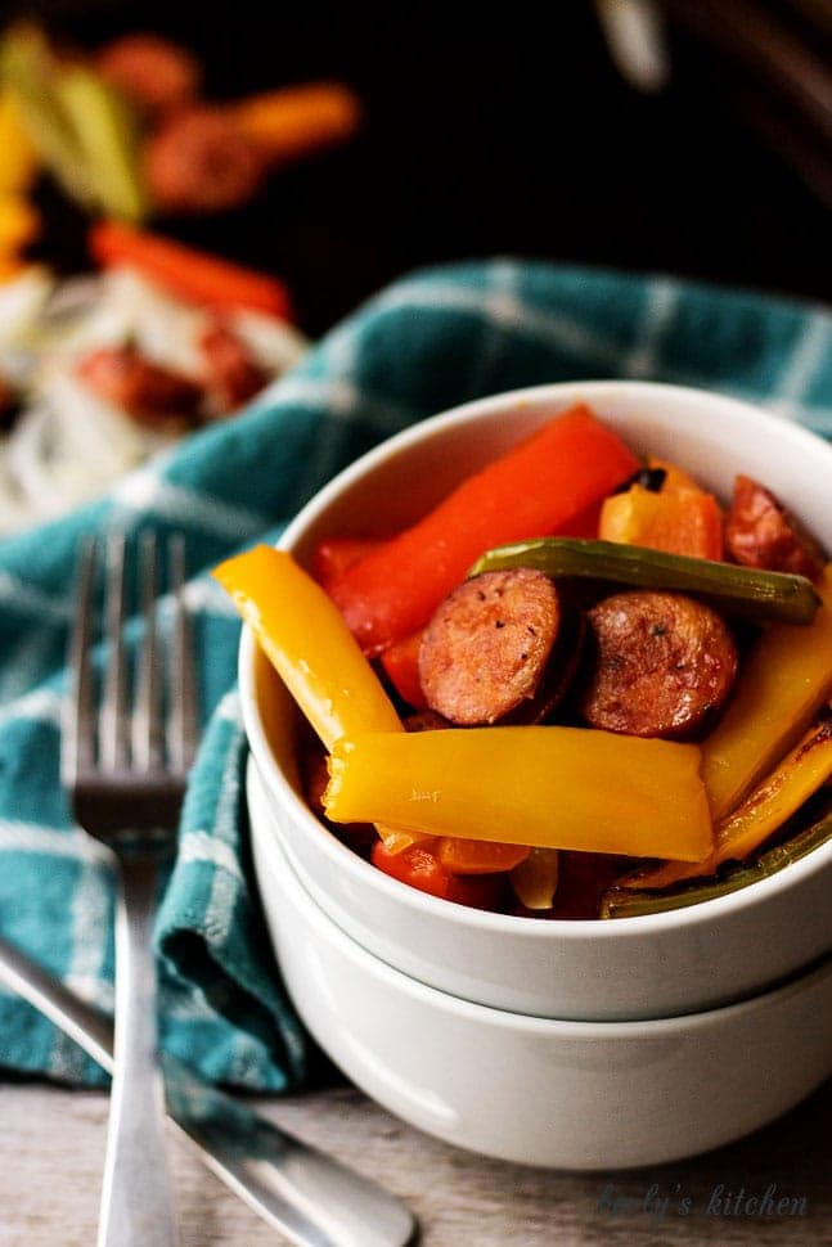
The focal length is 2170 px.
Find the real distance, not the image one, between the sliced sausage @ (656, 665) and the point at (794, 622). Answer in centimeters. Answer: 2.7 cm
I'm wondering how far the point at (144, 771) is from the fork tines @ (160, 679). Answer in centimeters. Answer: 2.3 cm
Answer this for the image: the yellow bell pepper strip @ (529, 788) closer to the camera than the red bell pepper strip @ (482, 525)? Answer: Yes
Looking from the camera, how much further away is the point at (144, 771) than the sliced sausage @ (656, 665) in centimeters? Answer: 9.3 cm
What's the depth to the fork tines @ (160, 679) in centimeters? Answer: 43.4 cm
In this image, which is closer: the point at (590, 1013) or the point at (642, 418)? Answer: The point at (590, 1013)
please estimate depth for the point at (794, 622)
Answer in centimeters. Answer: 33.9 cm
